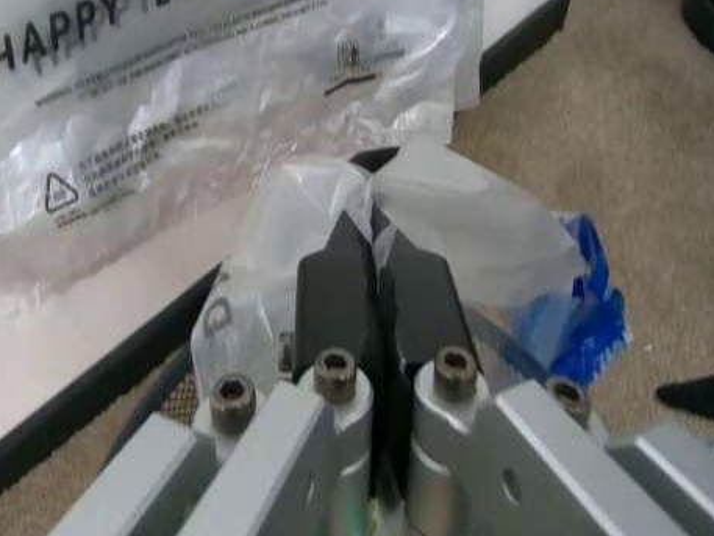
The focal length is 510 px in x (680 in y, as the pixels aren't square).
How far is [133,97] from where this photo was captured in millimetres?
283

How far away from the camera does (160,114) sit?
29.5 cm

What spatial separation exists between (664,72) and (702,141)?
3.62 inches

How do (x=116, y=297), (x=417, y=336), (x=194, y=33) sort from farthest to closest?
1. (x=116, y=297)
2. (x=194, y=33)
3. (x=417, y=336)

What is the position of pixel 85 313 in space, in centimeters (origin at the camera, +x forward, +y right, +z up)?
(41.2, -23.1, -2.9)

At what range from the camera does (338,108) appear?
0.34 metres

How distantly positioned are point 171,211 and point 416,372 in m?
0.27

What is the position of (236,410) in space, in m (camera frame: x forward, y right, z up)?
(0.087, -0.021, -0.018)

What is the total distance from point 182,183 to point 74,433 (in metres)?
0.27

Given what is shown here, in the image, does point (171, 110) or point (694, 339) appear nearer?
point (171, 110)

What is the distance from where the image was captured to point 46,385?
42.6cm

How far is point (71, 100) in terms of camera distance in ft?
0.87

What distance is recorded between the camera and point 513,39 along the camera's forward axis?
2.102 feet

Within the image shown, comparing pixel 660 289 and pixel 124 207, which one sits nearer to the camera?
pixel 124 207

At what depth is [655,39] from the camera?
69.9 cm

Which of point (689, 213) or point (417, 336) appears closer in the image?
point (417, 336)

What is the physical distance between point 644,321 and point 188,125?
1.510 feet

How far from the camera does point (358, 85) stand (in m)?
0.34

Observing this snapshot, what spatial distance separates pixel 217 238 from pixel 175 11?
0.712 feet

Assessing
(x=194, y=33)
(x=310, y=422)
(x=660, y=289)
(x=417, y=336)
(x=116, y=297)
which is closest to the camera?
(x=310, y=422)

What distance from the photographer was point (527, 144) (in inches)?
24.41

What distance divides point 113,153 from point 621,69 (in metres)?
0.64

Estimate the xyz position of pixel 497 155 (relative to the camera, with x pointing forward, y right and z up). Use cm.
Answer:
(61.3, 16.6, 10.1)
